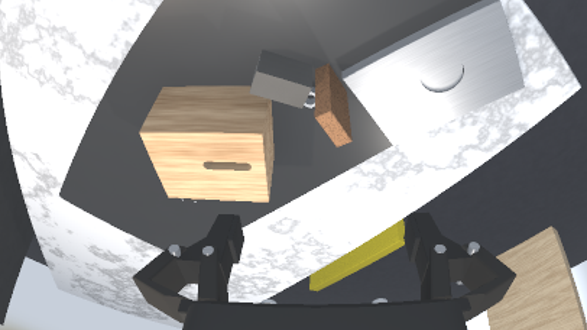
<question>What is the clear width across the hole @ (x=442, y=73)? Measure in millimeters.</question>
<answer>46 millimetres</answer>
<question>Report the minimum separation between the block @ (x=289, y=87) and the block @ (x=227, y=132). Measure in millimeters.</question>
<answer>14 millimetres</answer>
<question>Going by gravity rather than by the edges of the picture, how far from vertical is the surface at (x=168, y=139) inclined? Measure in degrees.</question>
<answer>88°</answer>
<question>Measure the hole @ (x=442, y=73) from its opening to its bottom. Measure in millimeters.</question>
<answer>3 millimetres</answer>
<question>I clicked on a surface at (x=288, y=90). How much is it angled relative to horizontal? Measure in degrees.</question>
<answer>1°</answer>
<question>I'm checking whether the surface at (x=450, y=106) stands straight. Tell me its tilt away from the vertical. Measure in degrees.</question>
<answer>90°</answer>
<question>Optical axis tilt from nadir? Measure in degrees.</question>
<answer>49°</answer>
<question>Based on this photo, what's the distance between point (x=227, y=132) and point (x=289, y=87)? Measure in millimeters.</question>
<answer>68 millimetres</answer>
